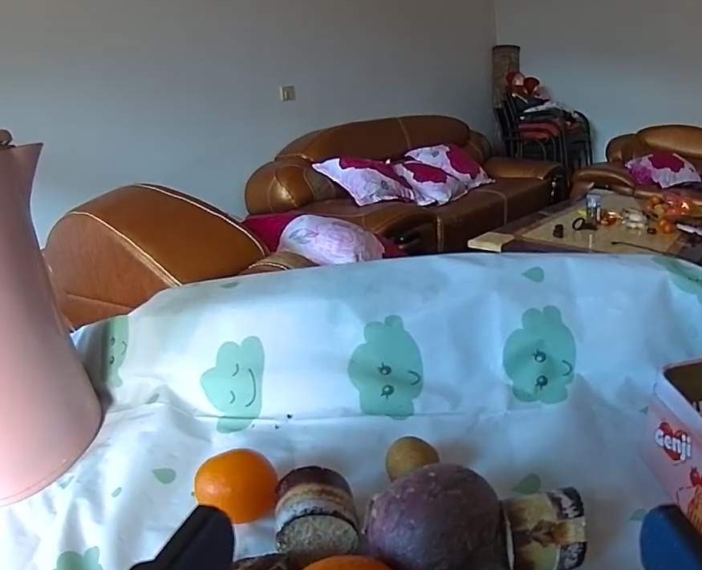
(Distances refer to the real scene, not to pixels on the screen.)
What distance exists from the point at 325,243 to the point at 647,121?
3627 millimetres

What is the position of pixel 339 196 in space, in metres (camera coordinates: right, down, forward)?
(-0.065, -0.454, 2.481)

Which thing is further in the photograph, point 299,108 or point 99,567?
point 299,108

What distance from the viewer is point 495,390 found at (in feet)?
0.90

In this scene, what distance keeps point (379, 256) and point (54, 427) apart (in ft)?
3.93

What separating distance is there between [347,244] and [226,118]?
156.0cm

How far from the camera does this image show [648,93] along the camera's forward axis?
11.297 feet

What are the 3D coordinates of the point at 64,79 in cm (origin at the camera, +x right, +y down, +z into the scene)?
(-132.0, -97.2, 181.5)

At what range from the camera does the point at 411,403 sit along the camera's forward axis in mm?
276

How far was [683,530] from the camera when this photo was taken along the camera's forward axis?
6.9 cm

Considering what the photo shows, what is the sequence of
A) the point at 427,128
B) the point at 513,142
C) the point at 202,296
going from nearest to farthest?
the point at 202,296, the point at 427,128, the point at 513,142

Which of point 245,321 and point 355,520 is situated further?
point 245,321

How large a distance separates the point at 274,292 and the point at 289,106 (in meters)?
2.71

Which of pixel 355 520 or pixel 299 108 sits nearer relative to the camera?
pixel 355 520

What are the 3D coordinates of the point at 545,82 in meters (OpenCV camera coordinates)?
(1.699, -1.958, 4.063)

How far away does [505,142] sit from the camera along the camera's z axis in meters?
4.08

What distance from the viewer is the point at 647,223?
1769mm

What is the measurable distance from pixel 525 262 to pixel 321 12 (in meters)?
3.07

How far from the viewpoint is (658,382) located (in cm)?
19.4

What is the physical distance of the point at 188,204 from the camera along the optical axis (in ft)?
4.05

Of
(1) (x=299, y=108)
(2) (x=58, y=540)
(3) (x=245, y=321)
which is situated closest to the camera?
(2) (x=58, y=540)

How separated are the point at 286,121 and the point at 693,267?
276.0 centimetres

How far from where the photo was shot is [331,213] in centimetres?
222.8
